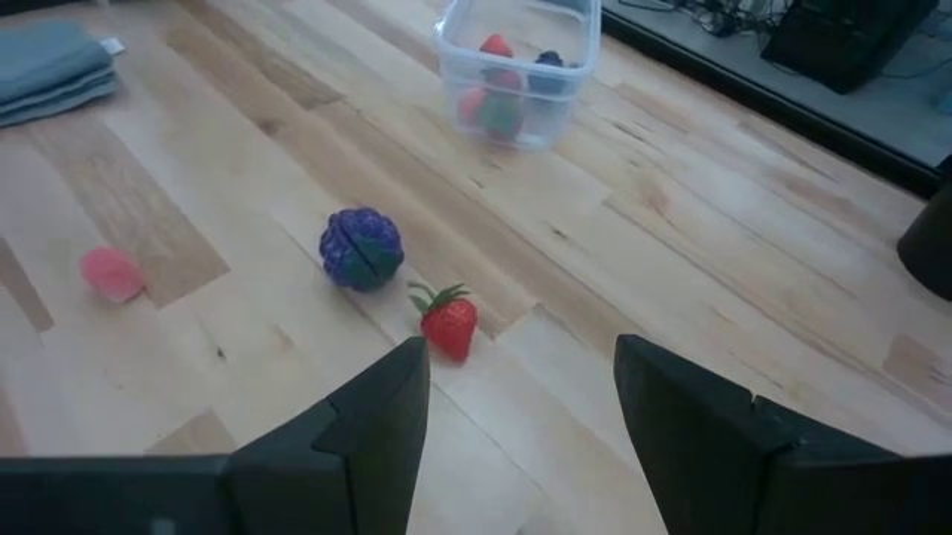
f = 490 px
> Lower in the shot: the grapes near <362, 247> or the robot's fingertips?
the robot's fingertips
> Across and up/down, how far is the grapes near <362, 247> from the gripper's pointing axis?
left by 7.6 cm; down by 2.8 cm
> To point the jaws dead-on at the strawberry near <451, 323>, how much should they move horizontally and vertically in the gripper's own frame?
left by 2.5 cm; down by 6.6 cm
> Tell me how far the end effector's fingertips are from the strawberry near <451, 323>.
16.2 cm
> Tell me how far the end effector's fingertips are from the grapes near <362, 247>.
18.4 cm
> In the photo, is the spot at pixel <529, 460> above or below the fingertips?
below
